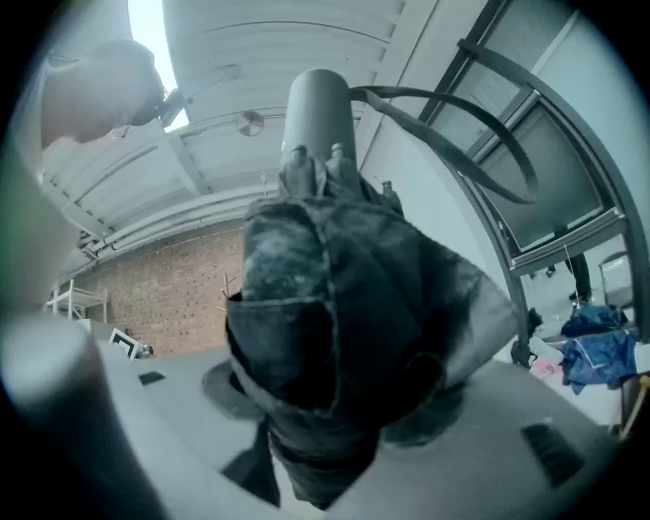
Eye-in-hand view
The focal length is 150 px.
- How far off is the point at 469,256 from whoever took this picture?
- 792 millimetres
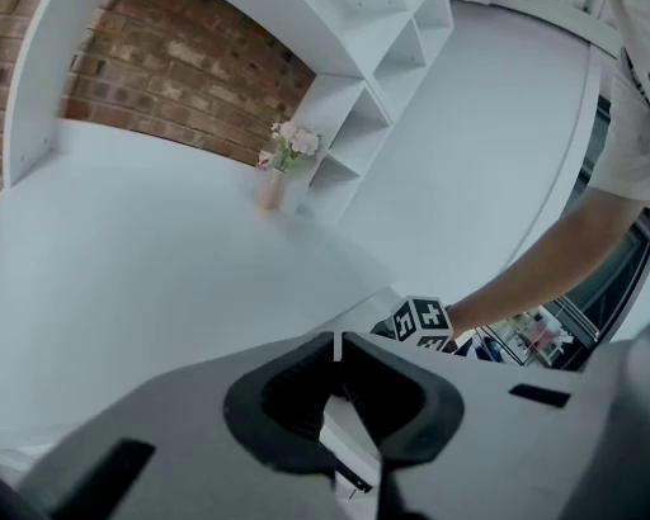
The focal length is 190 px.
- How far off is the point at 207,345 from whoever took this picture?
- 180 millimetres
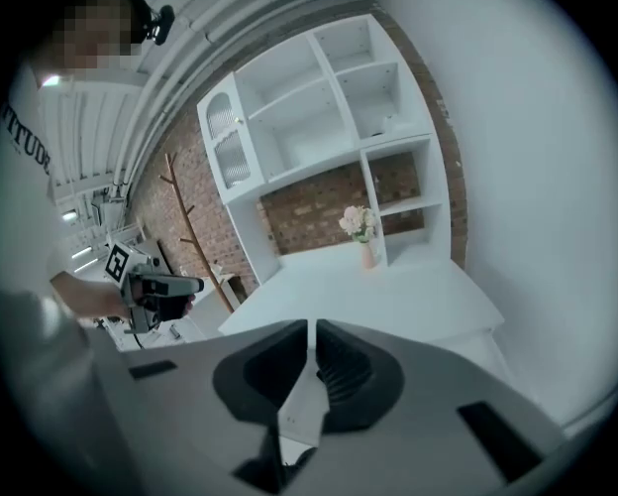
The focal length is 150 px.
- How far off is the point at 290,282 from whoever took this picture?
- 795 millimetres
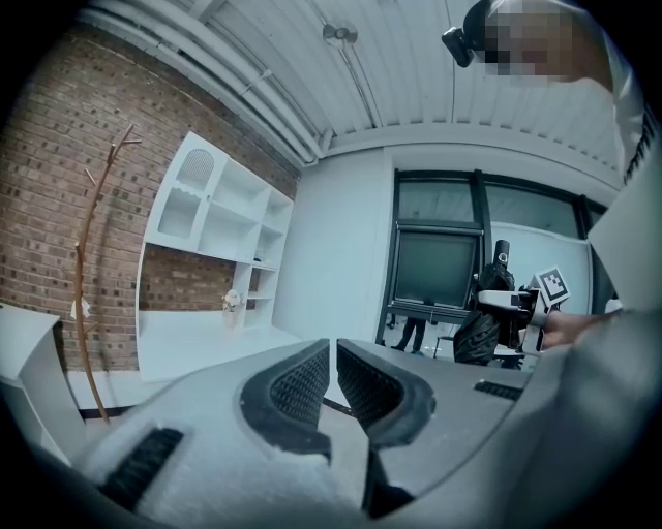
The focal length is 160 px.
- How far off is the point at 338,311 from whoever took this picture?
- 1355 millimetres
